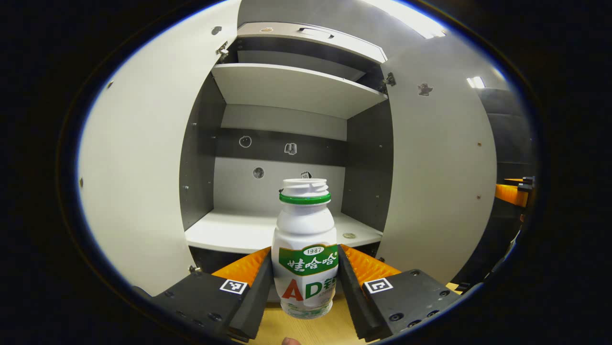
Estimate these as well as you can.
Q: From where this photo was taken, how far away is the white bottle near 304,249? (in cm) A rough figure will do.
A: Depth: 10 cm.
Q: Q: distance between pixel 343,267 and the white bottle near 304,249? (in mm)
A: Somewhere around 41 mm.
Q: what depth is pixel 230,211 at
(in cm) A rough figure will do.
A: Close to 49 cm.
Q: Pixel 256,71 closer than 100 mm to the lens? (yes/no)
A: no
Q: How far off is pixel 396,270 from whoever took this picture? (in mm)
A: Maybe 79 mm.
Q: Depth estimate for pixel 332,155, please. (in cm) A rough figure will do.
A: 59 cm, roughly.
